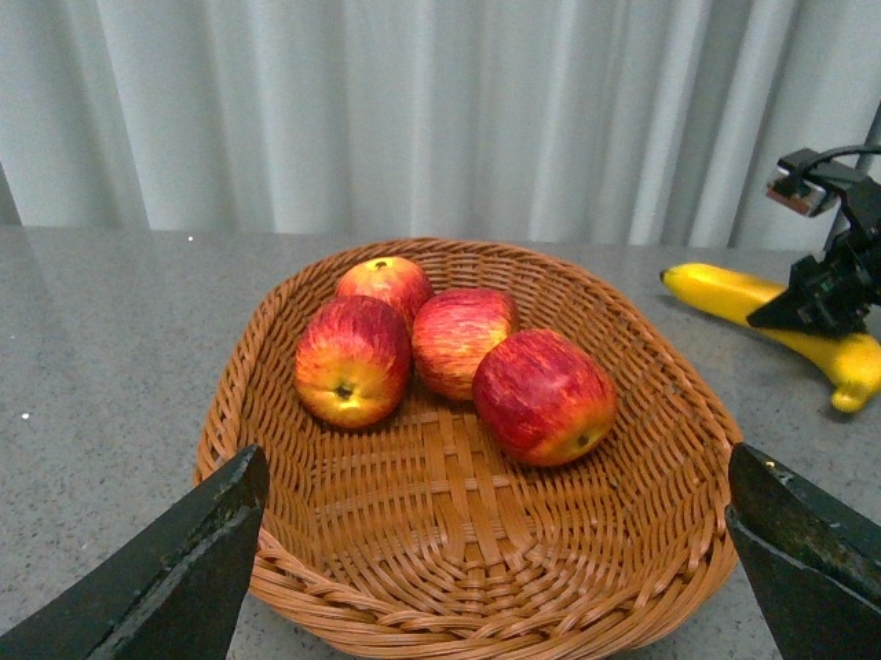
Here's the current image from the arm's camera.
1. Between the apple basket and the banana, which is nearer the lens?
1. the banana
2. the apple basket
2
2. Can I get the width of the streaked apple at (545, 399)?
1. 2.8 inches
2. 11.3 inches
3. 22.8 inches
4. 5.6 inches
1
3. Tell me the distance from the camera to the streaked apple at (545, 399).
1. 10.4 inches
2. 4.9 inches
1
